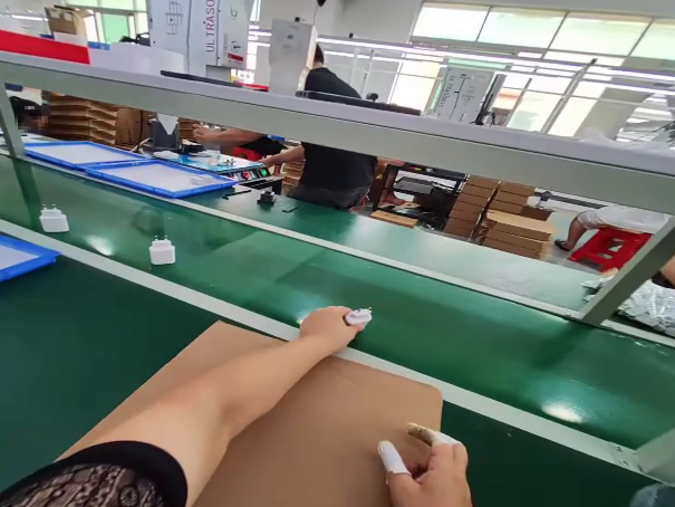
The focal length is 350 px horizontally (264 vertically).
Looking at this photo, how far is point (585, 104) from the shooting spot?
4321 millimetres

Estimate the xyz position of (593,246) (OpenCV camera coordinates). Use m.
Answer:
(2.360, -0.076, 3.346)

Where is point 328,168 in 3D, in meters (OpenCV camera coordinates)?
(-0.039, -0.427, 1.340)

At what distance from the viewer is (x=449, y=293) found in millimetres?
823

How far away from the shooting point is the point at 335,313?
0.565m

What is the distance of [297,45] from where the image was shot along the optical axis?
564mm

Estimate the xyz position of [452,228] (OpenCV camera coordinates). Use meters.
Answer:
(1.060, -0.310, 3.322)

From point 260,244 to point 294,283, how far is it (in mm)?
235

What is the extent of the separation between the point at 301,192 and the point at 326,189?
3.99 inches

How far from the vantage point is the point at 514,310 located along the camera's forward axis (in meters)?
0.807

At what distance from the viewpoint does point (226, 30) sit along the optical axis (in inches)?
50.08

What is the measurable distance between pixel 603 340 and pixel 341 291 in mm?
623

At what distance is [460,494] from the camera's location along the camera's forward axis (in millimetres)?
325

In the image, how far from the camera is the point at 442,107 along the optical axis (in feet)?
9.412

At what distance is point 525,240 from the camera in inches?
115.63

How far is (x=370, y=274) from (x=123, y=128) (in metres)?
4.991
